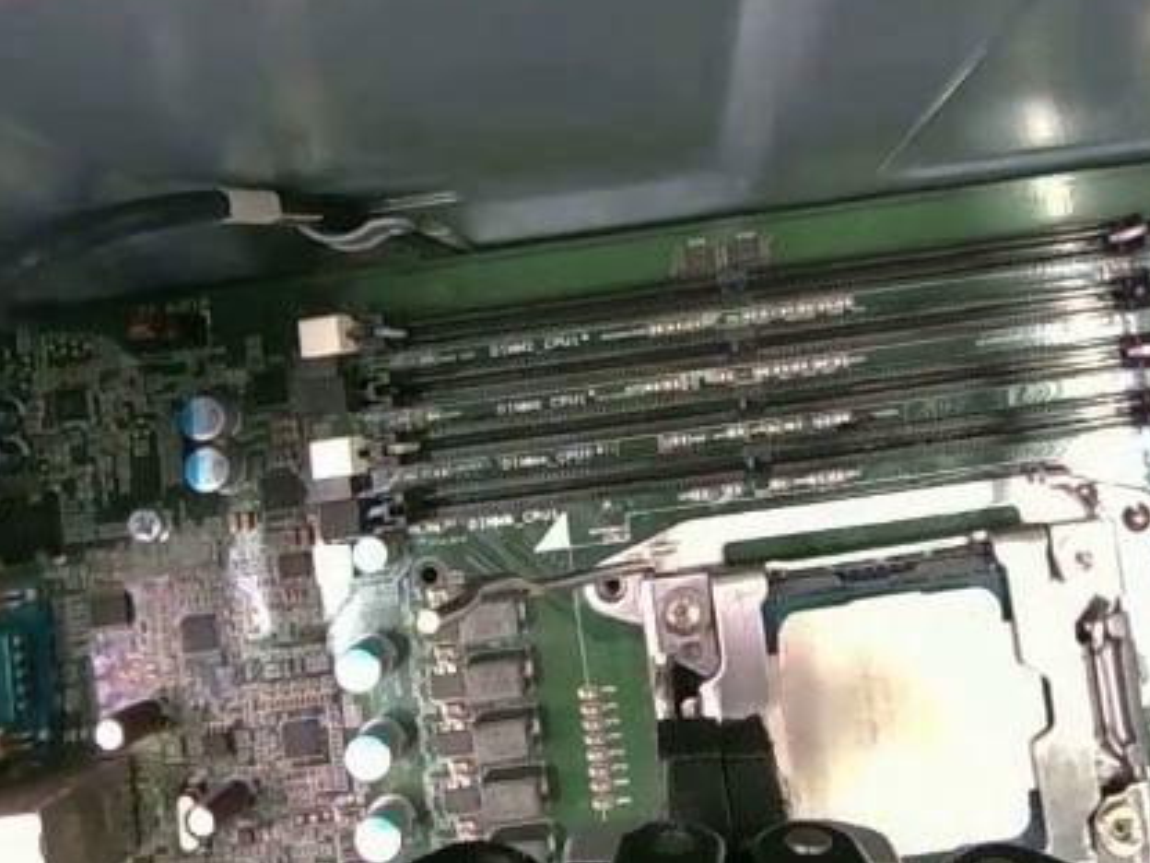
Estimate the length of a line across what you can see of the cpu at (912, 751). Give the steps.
Actual span ~ 4.3 cm
Edge pixels: (887, 596), (929, 850)
Span in the image = sqrt((929 - 887)**2 + (850 - 596)**2) = 257 px
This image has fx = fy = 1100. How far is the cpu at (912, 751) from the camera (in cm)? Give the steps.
Distance from the camera = focal length * actual span / span in the image = 1100 * 4.3 / 257 = 18.4 cm
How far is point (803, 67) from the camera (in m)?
0.124
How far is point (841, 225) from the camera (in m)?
0.197
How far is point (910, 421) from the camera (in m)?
0.195
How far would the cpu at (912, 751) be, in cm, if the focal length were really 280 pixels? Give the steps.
Distance from the camera = focal length * actual span / span in the image = 280 * 4.3 / 257 = 4.7 cm
